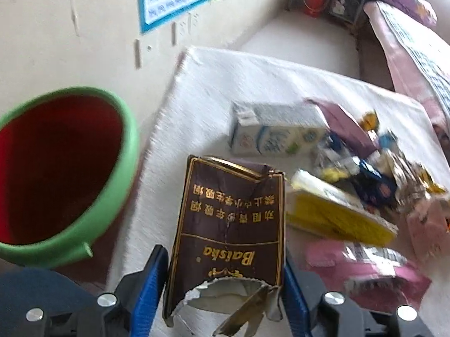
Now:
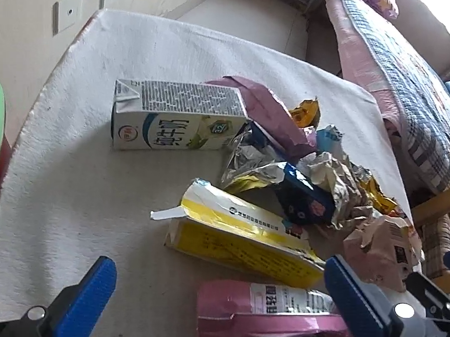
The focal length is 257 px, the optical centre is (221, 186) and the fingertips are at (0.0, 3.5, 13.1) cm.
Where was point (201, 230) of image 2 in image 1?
[309, 200]
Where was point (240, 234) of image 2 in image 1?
[336, 204]
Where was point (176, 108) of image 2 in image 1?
[281, 122]
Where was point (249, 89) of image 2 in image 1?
[325, 106]
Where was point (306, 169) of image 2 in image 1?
[374, 163]
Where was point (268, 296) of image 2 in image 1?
[356, 251]
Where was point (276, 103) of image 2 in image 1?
[347, 116]
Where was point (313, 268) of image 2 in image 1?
[387, 230]
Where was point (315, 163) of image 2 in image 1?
[380, 158]
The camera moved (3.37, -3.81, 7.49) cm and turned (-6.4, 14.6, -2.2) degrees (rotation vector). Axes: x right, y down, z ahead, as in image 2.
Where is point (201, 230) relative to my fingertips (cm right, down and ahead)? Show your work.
In image 1: (309, 200)
Lens distortion: small
With the camera's turn undone = (309, 200) rotated by (6.4, -14.6, 2.2) degrees = (240, 173)
Shift in y = 173 - 230 = -57 px
Pixels from centre = 173 - 186 = -13 px
Depth = (focal length * move down - pixels from centre * move ahead) / shift = (257 * (-3.81) - (-13) * 7.49) / (-57) = (-979.17 - (-97.37)) / (-57) = -881.8 / (-57) = 15.5 cm
Right of the camera = (x - centre x) * depth / focal length = (201 - 221) * 15.5 / 257 = -1.2 cm
Down from the camera = (y - centre y) * depth / focal length = (230 - 186) * 15.5 / 257 = 2.7 cm
Offset = (right, down, depth) - fingertips = (-1.2, 2.7, 15.5) - (0.0, 3.5, 13.1) = (-1.2, -0.8, 2.4) cm
Between the fingers? no
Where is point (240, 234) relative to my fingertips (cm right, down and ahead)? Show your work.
In image 1: (336, 204)
Lens distortion: small
With the camera's turn undone = (336, 204) rotated by (6.4, -14.6, 2.2) degrees = (264, 178)
Shift in y = 178 - 234 = -56 px
Pixels from centre = 178 - 186 = -8 px
Depth = (focal length * move down - pixels from centre * move ahead) / shift = (257 * (-3.81) - (-8) * 7.49) / (-56) = (-979.17 - (-59.92)) / (-56) = -919.25 / (-56) = 16.4 cm
Right of the camera = (x - centre x) * depth / focal length = (240 - 221) * 16.4 / 257 = 1.2 cm
Down from the camera = (y - centre y) * depth / focal length = (234 - 186) * 16.4 / 257 = 3.1 cm
Offset = (right, down, depth) - fingertips = (1.2, 3.1, 16.4) - (0.0, 3.5, 13.1) = (1.2, -0.4, 3.3) cm
Between the fingers? no
